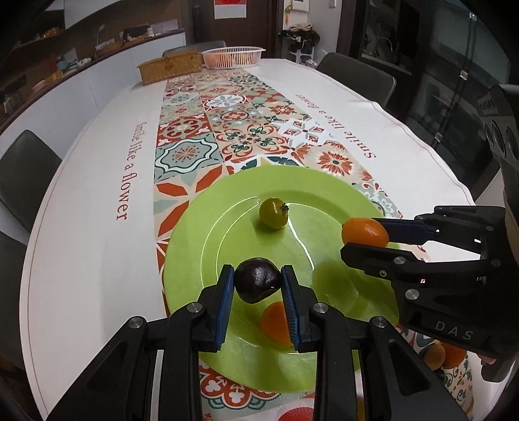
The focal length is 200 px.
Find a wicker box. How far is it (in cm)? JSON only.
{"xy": [170, 68], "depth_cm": 55.4}
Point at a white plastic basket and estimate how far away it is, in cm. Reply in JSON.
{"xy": [232, 57], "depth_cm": 58.4}
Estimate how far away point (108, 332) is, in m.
0.128
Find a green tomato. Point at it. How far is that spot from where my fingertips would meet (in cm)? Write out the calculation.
Where the fingertips would meet: at (256, 272), depth ≈ 13.1 cm
Green tomato: at (274, 213), depth ≈ 17.5 cm
Forward = object depth - fingertip depth = 17.5 - 13.1 = 4.4 cm
Right of the fingertips ≈ 1.5 cm
Down from the fingertips ≈ -4.1 cm
Total distance = √(forward² + right² + down²) = √(4.4² + 1.5² + (-4.1)²) = 6.2 cm
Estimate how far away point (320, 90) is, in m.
0.460
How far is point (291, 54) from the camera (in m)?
1.460
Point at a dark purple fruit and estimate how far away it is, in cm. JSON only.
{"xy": [257, 280], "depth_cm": 10.8}
